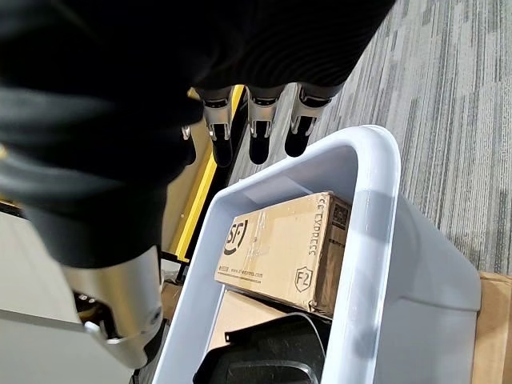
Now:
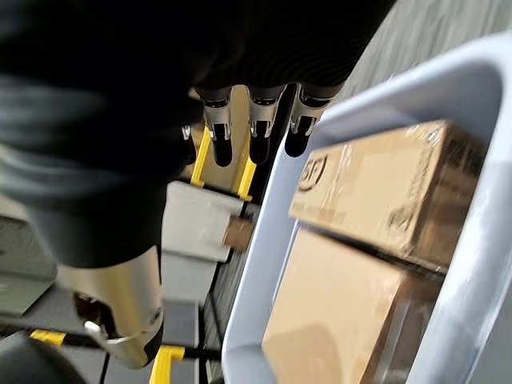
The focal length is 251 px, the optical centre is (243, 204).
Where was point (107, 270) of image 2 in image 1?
on the gripper
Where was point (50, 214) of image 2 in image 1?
on the gripper
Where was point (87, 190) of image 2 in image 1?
on the gripper
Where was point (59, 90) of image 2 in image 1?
on the gripper
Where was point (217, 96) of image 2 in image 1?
on the gripper
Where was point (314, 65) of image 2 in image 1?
on the gripper
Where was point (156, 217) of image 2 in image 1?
on the gripper
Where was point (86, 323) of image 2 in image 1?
on the gripper
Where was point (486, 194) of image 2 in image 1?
[354, 245]
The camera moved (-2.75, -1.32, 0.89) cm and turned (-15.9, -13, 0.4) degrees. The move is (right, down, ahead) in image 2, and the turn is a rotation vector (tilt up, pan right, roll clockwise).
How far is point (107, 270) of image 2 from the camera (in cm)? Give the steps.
In image 1: it moves with the camera, so can't triangulate
Depth ≈ 6.2 cm
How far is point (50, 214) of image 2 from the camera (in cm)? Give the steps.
In image 1: it moves with the camera, so can't triangulate
Depth ≈ 5.2 cm
